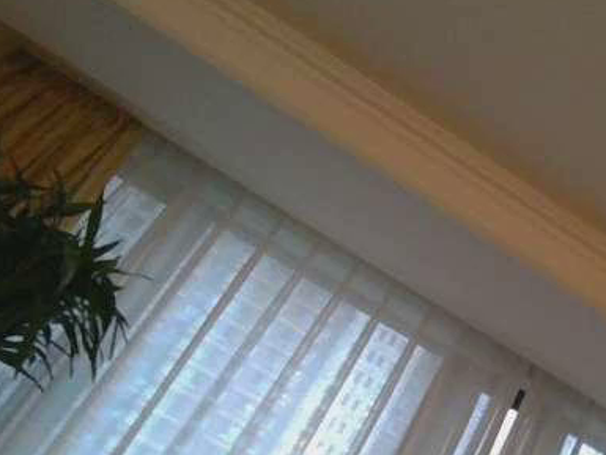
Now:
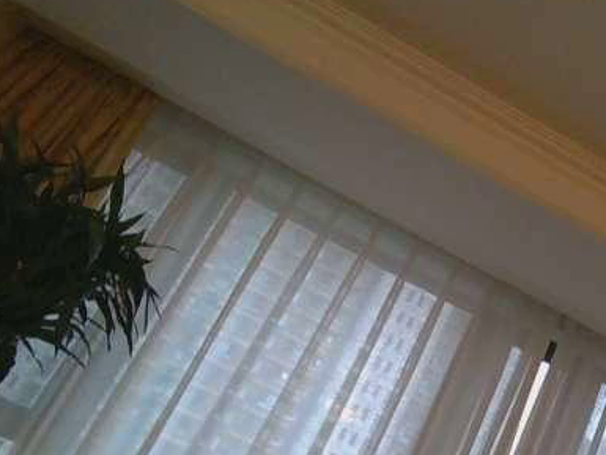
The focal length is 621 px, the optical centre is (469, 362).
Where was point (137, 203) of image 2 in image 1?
[114, 228]
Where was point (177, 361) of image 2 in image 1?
[140, 387]
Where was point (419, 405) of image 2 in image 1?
[385, 446]
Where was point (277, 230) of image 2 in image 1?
[254, 264]
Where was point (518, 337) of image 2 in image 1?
[487, 384]
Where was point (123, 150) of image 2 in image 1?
[104, 176]
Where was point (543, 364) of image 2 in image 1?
[511, 412]
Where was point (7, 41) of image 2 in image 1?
out of view
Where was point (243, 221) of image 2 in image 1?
[220, 252]
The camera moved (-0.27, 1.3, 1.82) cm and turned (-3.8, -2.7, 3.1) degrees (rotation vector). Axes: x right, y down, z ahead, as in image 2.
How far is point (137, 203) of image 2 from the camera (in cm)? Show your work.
In image 1: (114, 228)
Lens distortion: small
Without the rotation = (114, 228) rotated by (3.8, 2.7, -3.1) degrees = (139, 207)
Disparity in y = 207 - 203 = 4 px, too small to triangulate
Estimated depth ~ 248.9 cm
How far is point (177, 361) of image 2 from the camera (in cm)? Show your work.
In image 1: (140, 387)
Lens distortion: small
Without the rotation = (140, 387) rotated by (3.8, 2.7, -3.1) degrees = (178, 362)
Disparity in x = 178 - 177 = 1 px, too small to triangulate
Estimated depth ~ 241.5 cm
